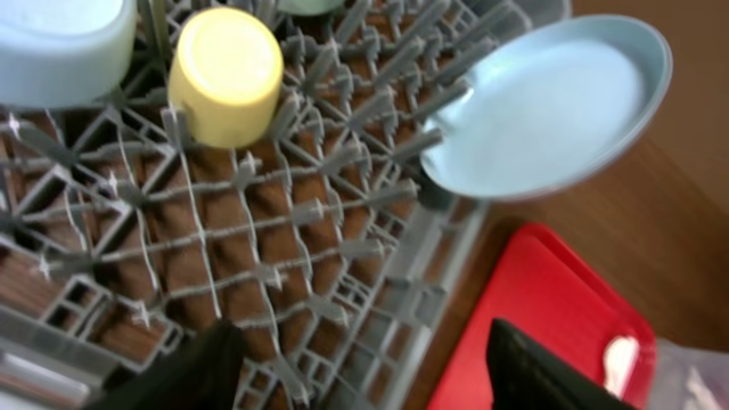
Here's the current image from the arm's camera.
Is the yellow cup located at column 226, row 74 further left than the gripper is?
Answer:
yes
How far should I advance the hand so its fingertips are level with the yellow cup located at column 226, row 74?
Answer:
150 millimetres
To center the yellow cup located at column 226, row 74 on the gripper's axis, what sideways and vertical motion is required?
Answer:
79 millimetres to the left, then 47 millimetres up
